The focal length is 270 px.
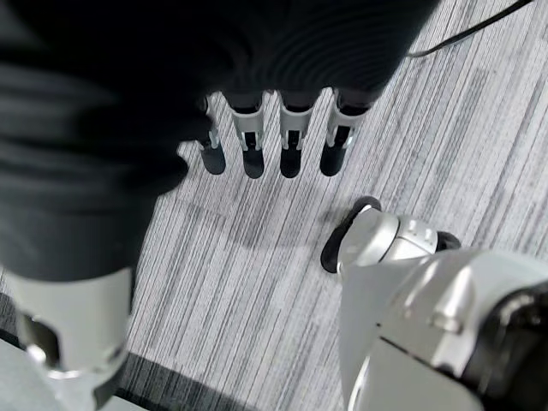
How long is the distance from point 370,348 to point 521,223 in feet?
1.877

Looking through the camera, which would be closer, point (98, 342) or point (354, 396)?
point (98, 342)

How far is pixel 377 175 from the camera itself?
1.760ft

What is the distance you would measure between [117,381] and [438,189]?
23.76 inches

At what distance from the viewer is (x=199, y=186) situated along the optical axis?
22.09 inches

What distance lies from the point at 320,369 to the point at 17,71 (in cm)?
64.9

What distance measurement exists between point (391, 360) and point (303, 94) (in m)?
0.134

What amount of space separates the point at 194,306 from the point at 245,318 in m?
0.111

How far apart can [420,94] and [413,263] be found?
0.489 m

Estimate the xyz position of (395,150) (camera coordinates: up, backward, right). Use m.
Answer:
(0.134, -0.531, 0.262)

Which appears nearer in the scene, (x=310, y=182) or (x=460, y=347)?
(x=460, y=347)

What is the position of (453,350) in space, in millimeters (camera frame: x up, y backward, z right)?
(-54, -110, 78)

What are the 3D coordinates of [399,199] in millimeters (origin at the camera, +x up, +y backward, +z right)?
(37, -536, 273)

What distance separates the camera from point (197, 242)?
570 mm

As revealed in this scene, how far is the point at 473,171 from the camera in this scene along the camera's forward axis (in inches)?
20.52

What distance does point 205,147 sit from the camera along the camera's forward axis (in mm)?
163

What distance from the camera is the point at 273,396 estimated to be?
22.84 inches

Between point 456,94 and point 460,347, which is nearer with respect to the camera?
point 460,347

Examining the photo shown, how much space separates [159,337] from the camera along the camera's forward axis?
0.591 meters

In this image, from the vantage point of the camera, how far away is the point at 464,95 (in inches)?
20.27

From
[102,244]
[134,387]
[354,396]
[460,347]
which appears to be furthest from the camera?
[134,387]

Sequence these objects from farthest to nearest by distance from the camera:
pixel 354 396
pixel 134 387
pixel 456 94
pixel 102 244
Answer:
pixel 134 387
pixel 456 94
pixel 354 396
pixel 102 244

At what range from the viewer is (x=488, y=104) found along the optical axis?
0.512 m
